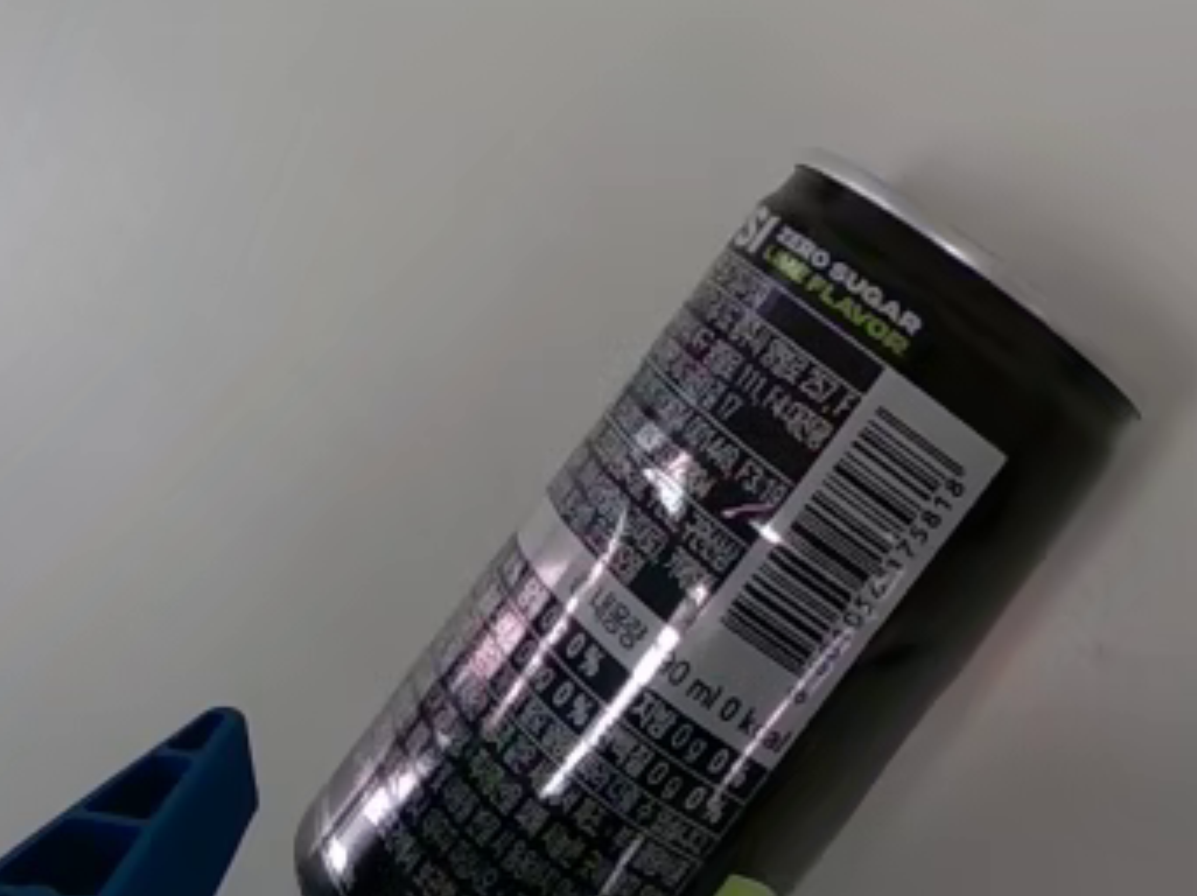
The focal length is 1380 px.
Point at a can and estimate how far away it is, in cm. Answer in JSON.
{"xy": [715, 638], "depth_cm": 14.3}
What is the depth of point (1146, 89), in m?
0.193
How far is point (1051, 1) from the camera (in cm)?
20.0
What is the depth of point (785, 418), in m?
0.145
